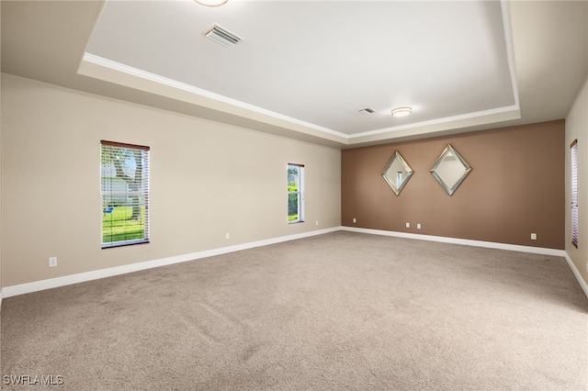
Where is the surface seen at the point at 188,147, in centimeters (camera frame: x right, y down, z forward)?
(-185, -85, 477)

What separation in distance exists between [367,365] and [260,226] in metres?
4.37

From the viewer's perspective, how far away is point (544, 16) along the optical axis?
2.02 meters

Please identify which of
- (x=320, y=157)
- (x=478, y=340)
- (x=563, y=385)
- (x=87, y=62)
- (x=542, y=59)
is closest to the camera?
(x=563, y=385)

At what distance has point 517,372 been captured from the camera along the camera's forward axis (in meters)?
1.80

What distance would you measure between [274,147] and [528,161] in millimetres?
5205

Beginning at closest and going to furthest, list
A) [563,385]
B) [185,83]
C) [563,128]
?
[563,385]
[185,83]
[563,128]

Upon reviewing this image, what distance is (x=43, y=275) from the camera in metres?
3.36

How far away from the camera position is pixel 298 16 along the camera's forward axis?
2.47 m

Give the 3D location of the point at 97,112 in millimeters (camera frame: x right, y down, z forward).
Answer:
(-2726, -1155, 3768)

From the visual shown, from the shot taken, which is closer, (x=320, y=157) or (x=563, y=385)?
(x=563, y=385)

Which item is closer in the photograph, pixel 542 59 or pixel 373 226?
pixel 542 59

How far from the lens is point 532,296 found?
3.13 m

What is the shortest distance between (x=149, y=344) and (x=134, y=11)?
2.85 m

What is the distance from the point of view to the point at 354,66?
3453mm

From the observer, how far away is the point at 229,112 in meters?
4.67

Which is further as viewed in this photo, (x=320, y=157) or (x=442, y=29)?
(x=320, y=157)

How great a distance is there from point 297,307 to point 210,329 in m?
0.89

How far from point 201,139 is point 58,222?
2.42 meters

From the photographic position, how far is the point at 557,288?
3371 mm

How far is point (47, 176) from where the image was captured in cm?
338

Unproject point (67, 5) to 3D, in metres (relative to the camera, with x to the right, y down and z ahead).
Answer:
(-1.64, -1.38, 1.97)

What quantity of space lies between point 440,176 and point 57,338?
7065 millimetres
